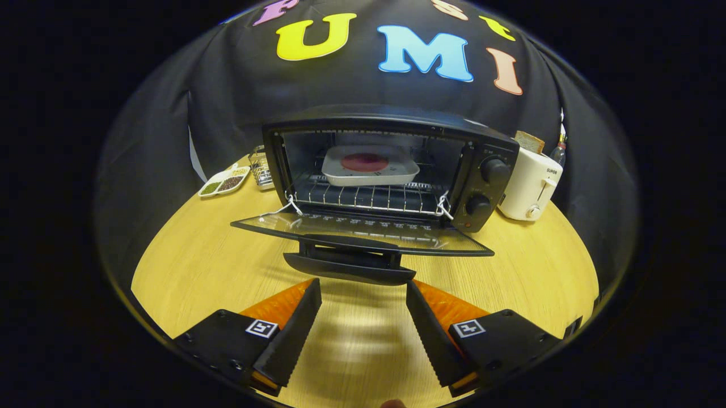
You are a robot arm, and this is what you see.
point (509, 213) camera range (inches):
11.8
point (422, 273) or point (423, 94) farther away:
point (423, 94)
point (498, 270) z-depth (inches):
8.2
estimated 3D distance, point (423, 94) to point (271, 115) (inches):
23.3
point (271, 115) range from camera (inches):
22.3
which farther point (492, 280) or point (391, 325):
point (492, 280)
